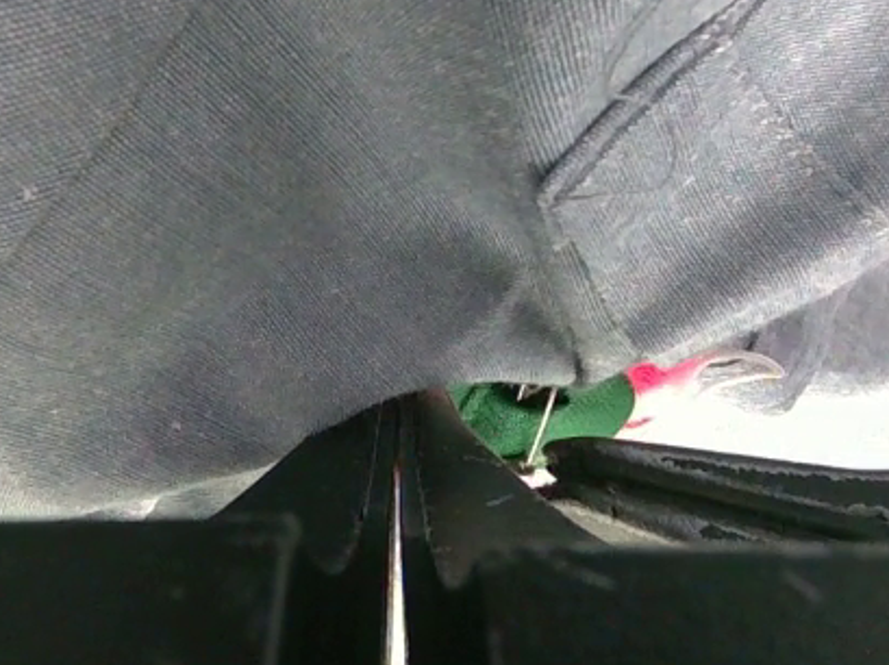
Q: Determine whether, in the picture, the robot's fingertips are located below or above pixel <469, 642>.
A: The robot's fingertips appear above pixel <469, 642> in the picture.
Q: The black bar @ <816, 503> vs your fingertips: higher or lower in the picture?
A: In the picture, the black bar @ <816, 503> appears lower than the fingertips.
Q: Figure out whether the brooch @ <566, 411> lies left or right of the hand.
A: Pretty sure it's right.
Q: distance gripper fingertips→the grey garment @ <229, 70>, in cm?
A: Looks like 8.2 cm.
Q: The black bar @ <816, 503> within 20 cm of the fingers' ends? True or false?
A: true
